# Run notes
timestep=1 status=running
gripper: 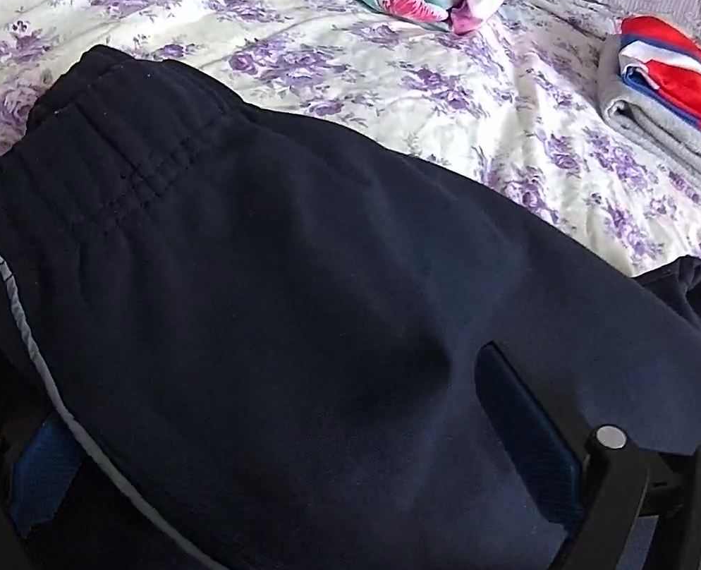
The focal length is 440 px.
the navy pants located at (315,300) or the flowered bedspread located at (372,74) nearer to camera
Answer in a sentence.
The nearer to the camera, of the navy pants located at (315,300) and the flowered bedspread located at (372,74), is the navy pants.

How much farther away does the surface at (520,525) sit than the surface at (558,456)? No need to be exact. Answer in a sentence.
The surface at (520,525) is more remote from the camera than the surface at (558,456) by 36 mm.

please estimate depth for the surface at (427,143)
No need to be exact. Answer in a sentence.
The camera's distance to the surface at (427,143) comes out to 209 mm.

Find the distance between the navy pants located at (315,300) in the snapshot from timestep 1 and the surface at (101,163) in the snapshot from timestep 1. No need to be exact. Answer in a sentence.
From the navy pants located at (315,300) in the snapshot from timestep 1 to the surface at (101,163) in the snapshot from timestep 1 it is 73 mm.

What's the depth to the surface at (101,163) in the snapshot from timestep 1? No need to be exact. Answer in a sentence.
The surface at (101,163) in the snapshot from timestep 1 appears at a camera distance of 106 mm.

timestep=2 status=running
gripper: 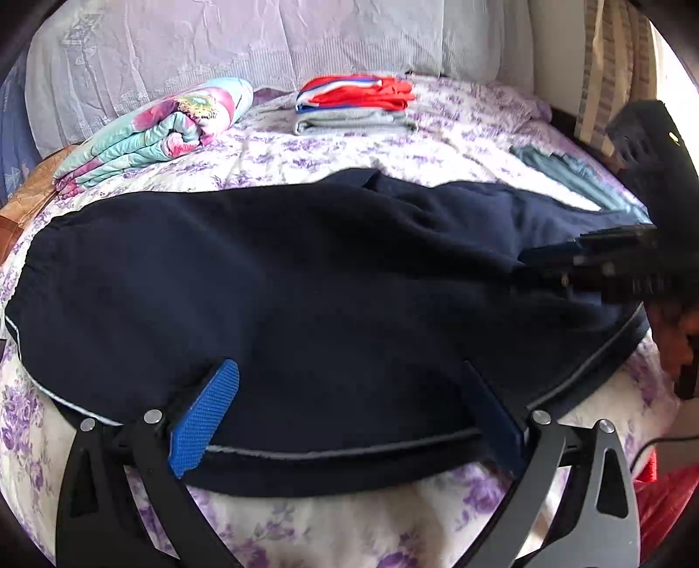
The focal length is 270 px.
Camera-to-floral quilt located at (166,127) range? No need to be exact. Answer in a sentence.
The camera sees the floral quilt located at (166,127) at a depth of 320 mm.

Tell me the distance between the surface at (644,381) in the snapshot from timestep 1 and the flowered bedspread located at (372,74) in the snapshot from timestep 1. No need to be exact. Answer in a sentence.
The Euclidean distance from the surface at (644,381) in the snapshot from timestep 1 to the flowered bedspread located at (372,74) in the snapshot from timestep 1 measures 217 mm.

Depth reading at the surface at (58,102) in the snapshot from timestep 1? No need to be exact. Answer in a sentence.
Measured from the camera, the surface at (58,102) in the snapshot from timestep 1 is 110 mm away.

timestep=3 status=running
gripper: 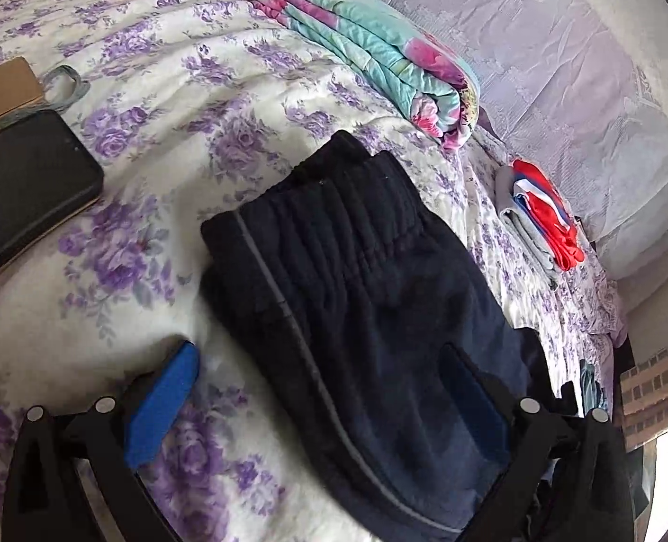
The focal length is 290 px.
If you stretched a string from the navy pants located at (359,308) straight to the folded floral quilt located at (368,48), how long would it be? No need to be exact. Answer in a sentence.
From the navy pants located at (359,308) to the folded floral quilt located at (368,48) it is 401 mm.

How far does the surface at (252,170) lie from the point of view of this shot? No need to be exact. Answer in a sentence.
The surface at (252,170) is at a depth of 149 mm.

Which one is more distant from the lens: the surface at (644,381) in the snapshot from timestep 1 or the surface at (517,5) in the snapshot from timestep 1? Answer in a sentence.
Looking at the surface at (644,381) in the snapshot from timestep 1 and the surface at (517,5) in the snapshot from timestep 1, the one further back is the surface at (517,5) in the snapshot from timestep 1.

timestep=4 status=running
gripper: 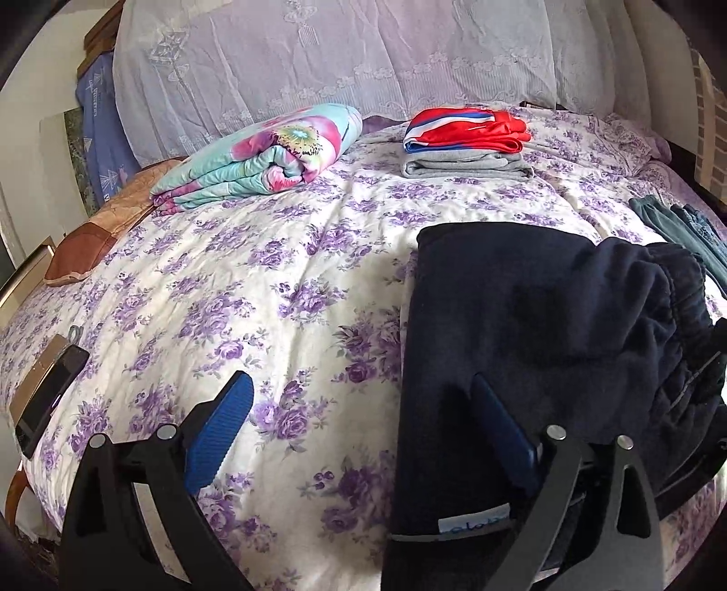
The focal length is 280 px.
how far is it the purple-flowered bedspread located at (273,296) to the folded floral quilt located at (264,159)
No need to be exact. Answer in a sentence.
The vector from the purple-flowered bedspread located at (273,296) to the folded floral quilt located at (264,159) has a length of 319 mm.

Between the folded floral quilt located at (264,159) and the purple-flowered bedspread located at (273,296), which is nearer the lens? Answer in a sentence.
Measured from the camera, the closer of the purple-flowered bedspread located at (273,296) and the folded floral quilt located at (264,159) is the purple-flowered bedspread.

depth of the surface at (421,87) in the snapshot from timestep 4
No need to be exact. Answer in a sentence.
Measured from the camera, the surface at (421,87) in the snapshot from timestep 4 is 601 mm away.

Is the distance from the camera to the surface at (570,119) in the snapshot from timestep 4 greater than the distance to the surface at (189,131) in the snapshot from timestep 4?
no

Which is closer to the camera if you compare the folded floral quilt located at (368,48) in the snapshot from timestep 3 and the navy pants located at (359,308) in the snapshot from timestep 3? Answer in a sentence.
Of the folded floral quilt located at (368,48) in the snapshot from timestep 3 and the navy pants located at (359,308) in the snapshot from timestep 3, the one in front from the camera's view is the navy pants.

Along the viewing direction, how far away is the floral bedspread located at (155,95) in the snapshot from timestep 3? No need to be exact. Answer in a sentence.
Measured from the camera, the floral bedspread located at (155,95) in the snapshot from timestep 3 is 134 mm away.

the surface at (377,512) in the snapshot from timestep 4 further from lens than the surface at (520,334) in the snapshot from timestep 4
no

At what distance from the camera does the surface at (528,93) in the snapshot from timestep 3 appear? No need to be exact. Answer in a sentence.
Seen from the camera, the surface at (528,93) in the snapshot from timestep 3 lies at a depth of 543 mm.

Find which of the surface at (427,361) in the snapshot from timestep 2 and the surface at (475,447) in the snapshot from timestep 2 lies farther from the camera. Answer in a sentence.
When the surface at (427,361) in the snapshot from timestep 2 and the surface at (475,447) in the snapshot from timestep 2 are compared by camera distance, the farther is the surface at (427,361) in the snapshot from timestep 2.

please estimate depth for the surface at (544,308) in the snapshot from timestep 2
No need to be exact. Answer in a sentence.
In camera coordinates, the surface at (544,308) in the snapshot from timestep 2 has a depth of 125 mm.

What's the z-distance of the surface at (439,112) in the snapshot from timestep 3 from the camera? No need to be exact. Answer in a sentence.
Measured from the camera, the surface at (439,112) in the snapshot from timestep 3 is 357 mm away.

